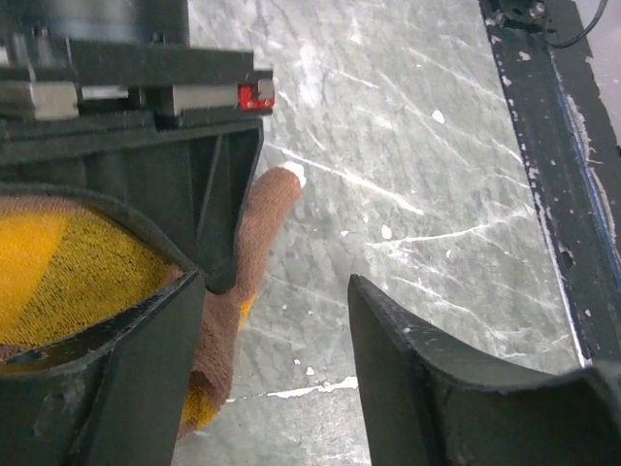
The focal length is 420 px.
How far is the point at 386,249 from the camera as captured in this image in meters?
0.259

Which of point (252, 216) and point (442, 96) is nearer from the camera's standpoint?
point (252, 216)

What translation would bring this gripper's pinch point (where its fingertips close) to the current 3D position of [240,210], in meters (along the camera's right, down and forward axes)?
(-0.017, -0.028, 0.030)

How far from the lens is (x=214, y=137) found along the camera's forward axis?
5.79 inches

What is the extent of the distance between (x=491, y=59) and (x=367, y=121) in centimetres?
15.0

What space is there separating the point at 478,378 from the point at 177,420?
0.091m

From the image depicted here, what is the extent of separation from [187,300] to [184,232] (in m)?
0.038

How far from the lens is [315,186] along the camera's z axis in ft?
0.828

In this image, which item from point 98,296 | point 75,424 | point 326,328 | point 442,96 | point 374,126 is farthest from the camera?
point 442,96

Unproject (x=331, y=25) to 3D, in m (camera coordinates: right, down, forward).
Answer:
(0.015, -0.146, 0.296)

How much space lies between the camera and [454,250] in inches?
10.95

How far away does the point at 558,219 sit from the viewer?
0.324 m

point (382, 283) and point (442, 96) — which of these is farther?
point (442, 96)

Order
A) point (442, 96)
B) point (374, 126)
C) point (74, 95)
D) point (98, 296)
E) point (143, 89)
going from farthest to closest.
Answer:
point (442, 96)
point (374, 126)
point (98, 296)
point (143, 89)
point (74, 95)

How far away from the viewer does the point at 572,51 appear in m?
0.395

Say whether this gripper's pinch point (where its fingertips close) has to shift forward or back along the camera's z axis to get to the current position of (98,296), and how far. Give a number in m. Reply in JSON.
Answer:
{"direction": "forward", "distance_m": 0.028}

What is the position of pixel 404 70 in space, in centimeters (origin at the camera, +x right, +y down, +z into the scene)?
(6.9, -11.9, 31.0)

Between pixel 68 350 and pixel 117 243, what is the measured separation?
0.114 metres

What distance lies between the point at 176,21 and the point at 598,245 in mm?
344

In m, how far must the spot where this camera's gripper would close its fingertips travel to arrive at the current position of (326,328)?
0.089

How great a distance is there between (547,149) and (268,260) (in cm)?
25.8

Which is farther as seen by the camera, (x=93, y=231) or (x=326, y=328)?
(x=326, y=328)

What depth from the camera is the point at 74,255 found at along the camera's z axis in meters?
0.175

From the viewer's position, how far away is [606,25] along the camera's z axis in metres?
0.435

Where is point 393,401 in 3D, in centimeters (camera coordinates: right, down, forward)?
(1.8, 3.6, 9.0)

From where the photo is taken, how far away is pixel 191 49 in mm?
115

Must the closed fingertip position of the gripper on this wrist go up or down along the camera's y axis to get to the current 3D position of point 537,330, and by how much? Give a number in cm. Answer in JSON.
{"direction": "down", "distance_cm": 4.7}
